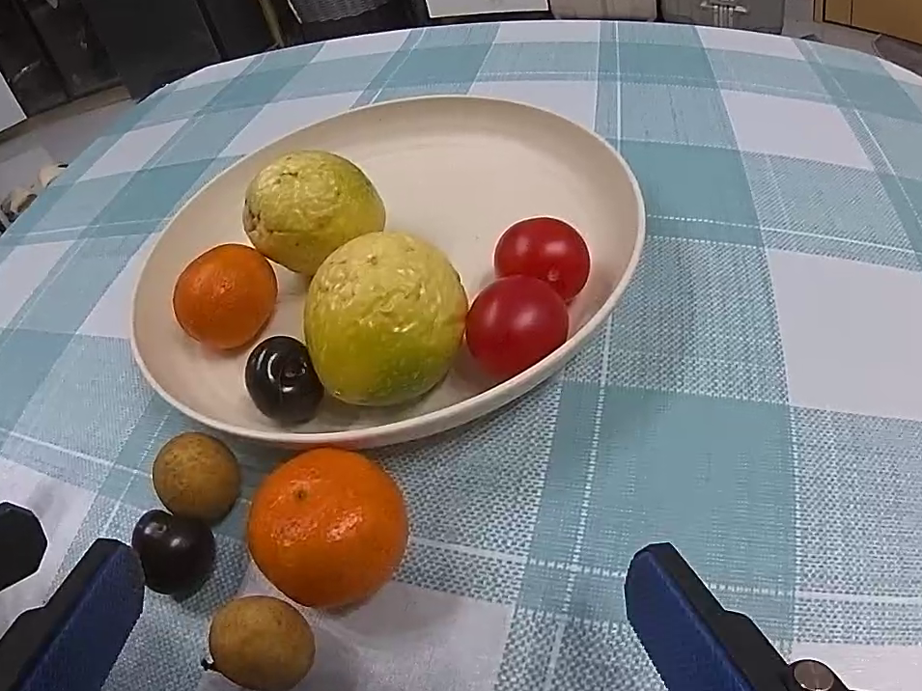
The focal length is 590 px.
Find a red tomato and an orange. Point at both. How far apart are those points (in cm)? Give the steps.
Red tomato: at (540, 248), depth ≈ 17.2 cm
Orange: at (325, 518), depth ≈ 13.3 cm
Difference across the image ≈ 9.4 cm
Depth difference = 17.2 − 13.3 = 3.9 cm
Distance = √(difference across the image² + depth difference²) = √(9.4² + 3.9²) = 10.2 cm
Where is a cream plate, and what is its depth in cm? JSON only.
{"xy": [460, 170], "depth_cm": 25.2}
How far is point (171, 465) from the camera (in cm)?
16.2
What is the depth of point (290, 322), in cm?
22.1
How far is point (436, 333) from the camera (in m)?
0.155
